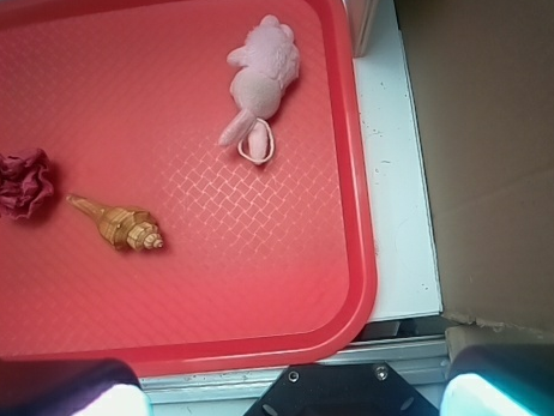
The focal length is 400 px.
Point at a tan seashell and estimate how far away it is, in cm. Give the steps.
Pixel: (125, 225)
Opposite edges: (110, 243), (118, 207)
Apparent span = √((118 - 110)² + (243 - 207)²) = 37 px
Physical span ≈ 2.7 cm
Depth = focal length · physical span / apparent span = 400 · 2.7 / 37 = 29.2 cm
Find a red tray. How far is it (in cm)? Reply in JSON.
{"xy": [357, 246], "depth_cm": 28.8}
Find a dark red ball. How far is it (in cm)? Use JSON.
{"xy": [11, 180], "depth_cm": 28.7}
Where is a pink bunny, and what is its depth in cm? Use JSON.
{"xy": [262, 82], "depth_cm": 27.6}
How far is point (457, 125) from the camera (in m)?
0.24
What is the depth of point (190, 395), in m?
0.29
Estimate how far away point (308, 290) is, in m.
0.30
